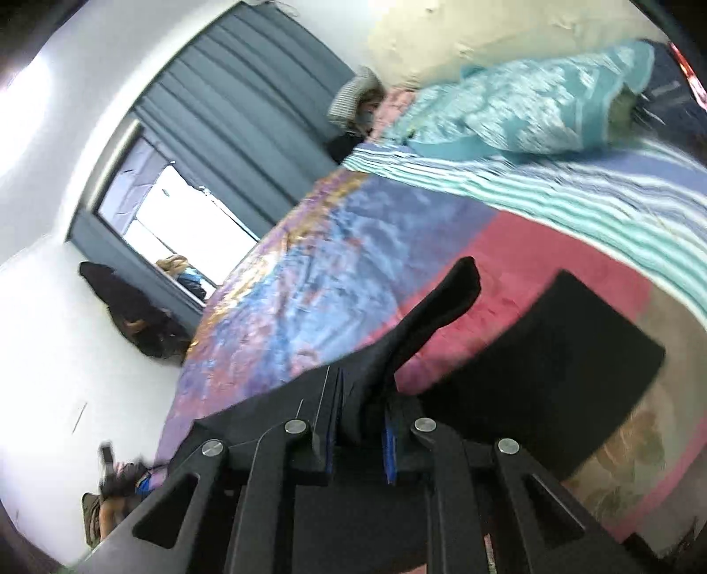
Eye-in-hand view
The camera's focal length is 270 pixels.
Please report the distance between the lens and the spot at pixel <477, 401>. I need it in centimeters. Its depth is about 19.0 cm.
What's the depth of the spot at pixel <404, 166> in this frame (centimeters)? 70.2 cm, roughly.
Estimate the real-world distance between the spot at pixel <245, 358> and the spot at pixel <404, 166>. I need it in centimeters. I'd say 67.1 cm.
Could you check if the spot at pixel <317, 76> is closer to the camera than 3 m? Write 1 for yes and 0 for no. 1
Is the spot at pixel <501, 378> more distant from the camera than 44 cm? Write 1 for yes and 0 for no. 0
